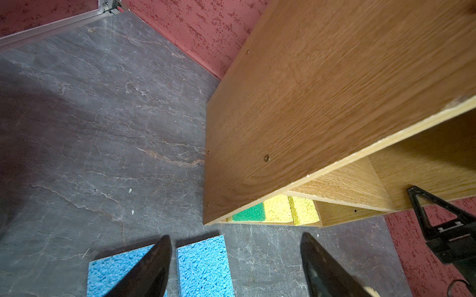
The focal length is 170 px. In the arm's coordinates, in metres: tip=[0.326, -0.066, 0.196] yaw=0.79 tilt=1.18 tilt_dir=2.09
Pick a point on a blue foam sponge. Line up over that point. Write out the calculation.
Blue foam sponge: pixel (108, 269)
Where the gripper would land: (155, 265)
Gap right in the image ≈ -0.051 m
Gap up in the image ≈ -0.005 m
Image right, in the arm's axes = (cos(yaw), sin(yaw)) = (cos(0.79), sin(0.79)) = (0.704, 0.710)
Image up, in the arm's axes = (-sin(yaw), cos(yaw)) = (-0.710, 0.704)
Move = gap right · image right + gap up · image up = -0.051 · (0.704, 0.710) + (-0.005) · (-0.710, 0.704) = (-0.032, -0.040) m
Goal = tip + move = (0.326, -0.066) + (-0.032, -0.040) = (0.294, -0.106) m
Length of the move = √((-0.032)² + (-0.040)²) = 0.051 m
Lined up already (within 0.02 m)? 0.051 ≥ 0.02, so no
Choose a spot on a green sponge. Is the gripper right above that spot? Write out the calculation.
Green sponge: pixel (252, 214)
Where the gripper would land: (155, 265)
Gap right in the image ≈ 0.133 m
Gap up in the image ≈ 0.070 m
Image right, in the arm's axes = (cos(yaw), sin(yaw)) = (cos(0.79), sin(0.79)) = (0.704, 0.710)
Image up, in the arm's axes = (-sin(yaw), cos(yaw)) = (-0.710, 0.704)
Move = gap right · image right + gap up · image up = 0.133 · (0.704, 0.710) + 0.070 · (-0.710, 0.704) = (0.044, 0.144) m
Goal = tip + move = (0.326, -0.066) + (0.044, 0.144) = (0.370, 0.078) m
Length of the move = √(0.044² + 0.144²) = 0.151 m
Lined up (within 0.02 m)? 0.151 ≥ 0.02, so no
